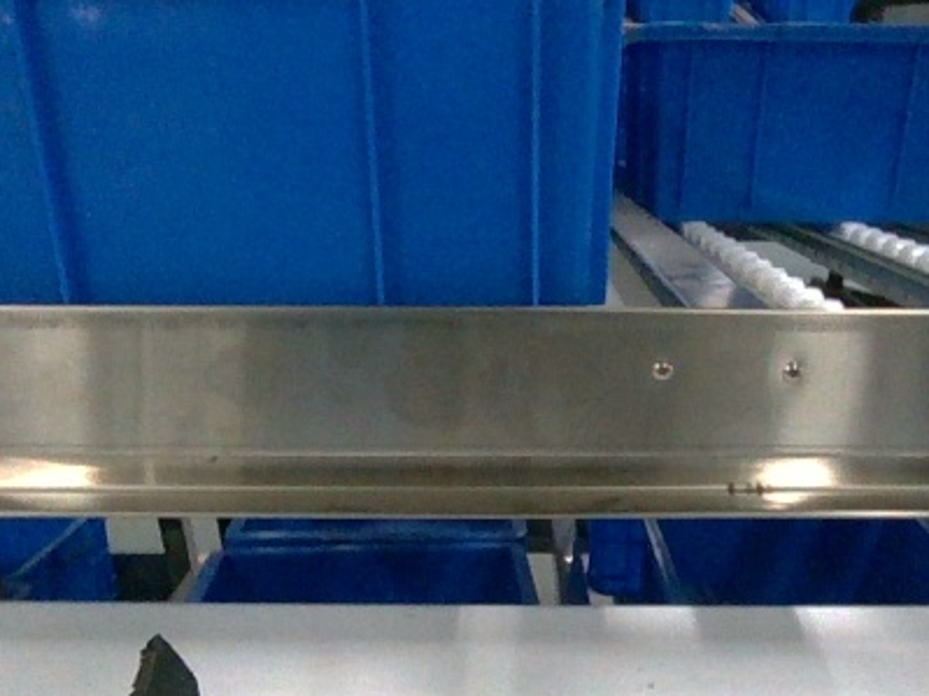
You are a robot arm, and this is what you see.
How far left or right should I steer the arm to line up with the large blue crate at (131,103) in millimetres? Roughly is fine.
Probably 163 mm to the left.
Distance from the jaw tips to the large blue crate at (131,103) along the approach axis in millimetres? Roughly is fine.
About 325 mm along the axis.
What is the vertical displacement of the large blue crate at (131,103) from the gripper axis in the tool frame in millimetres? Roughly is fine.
10 mm up.
